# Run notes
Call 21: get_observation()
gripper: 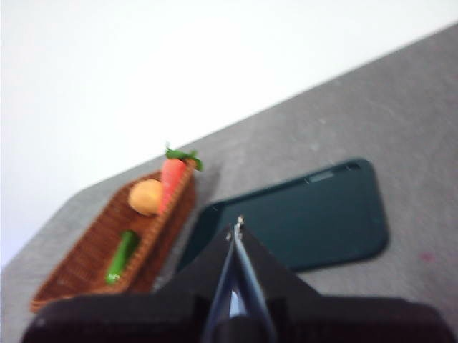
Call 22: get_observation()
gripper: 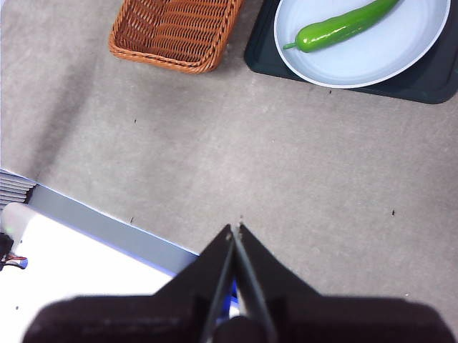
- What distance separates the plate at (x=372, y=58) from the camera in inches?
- around 15.6 inches
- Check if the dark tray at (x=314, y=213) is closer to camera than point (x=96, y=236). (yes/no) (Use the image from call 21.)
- yes
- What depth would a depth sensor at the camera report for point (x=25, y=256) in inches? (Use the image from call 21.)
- around 31.9 inches
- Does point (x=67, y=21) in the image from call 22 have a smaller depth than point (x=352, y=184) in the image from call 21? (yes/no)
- no
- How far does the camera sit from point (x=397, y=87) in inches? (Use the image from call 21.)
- around 21.3 inches
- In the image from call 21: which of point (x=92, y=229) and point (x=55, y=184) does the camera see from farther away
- point (x=55, y=184)
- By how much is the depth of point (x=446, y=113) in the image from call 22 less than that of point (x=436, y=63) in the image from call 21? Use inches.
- 7.0 inches
